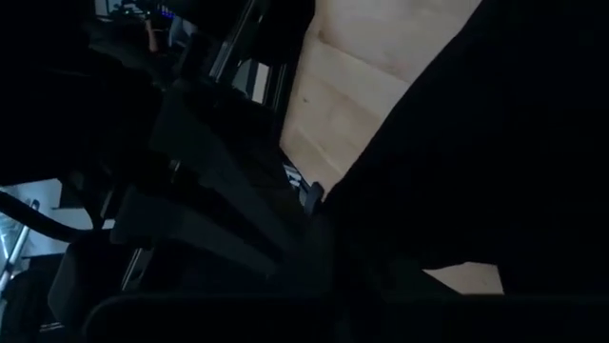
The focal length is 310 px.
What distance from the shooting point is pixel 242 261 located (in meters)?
0.118

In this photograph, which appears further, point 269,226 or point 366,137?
point 366,137

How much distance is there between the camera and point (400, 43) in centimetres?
31.2

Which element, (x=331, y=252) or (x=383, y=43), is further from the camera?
(x=383, y=43)

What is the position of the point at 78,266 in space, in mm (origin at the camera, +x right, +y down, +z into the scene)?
(-110, 44, 146)

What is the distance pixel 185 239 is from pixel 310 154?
1.172 ft

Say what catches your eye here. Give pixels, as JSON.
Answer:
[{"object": "black garment", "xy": [366, 214]}]

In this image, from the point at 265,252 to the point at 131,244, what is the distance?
0.064 m

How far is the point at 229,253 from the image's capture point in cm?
12.0

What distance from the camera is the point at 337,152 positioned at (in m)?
0.414

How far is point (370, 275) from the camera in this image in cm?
6.6

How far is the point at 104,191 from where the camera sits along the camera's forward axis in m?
0.138

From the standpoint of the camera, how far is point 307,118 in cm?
48.5

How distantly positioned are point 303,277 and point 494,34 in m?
0.221

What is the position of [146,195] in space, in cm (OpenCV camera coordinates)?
(-6.6, 0.9, 12.5)

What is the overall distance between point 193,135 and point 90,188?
0.062 metres

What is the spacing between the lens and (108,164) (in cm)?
13.6

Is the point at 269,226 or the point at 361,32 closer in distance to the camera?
the point at 269,226
